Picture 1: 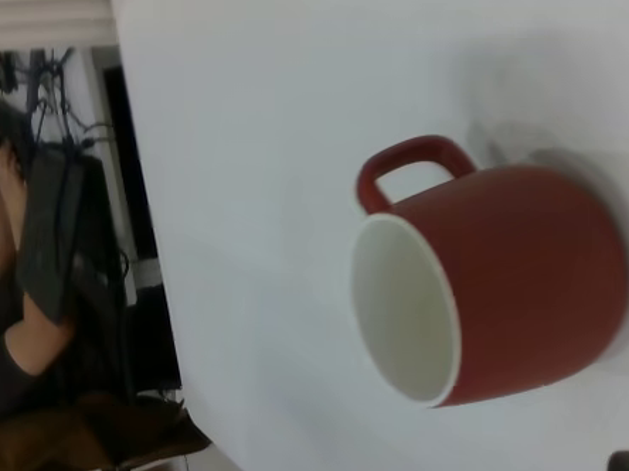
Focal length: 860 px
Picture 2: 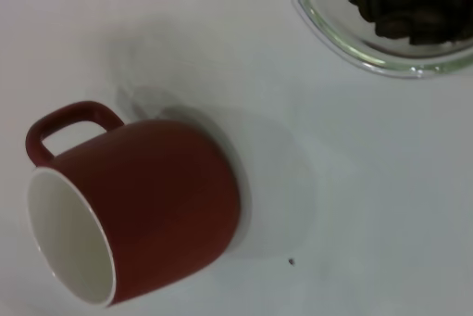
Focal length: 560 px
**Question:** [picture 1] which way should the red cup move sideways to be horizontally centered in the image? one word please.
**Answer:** Left.

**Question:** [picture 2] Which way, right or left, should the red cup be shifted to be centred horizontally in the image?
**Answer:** Right.

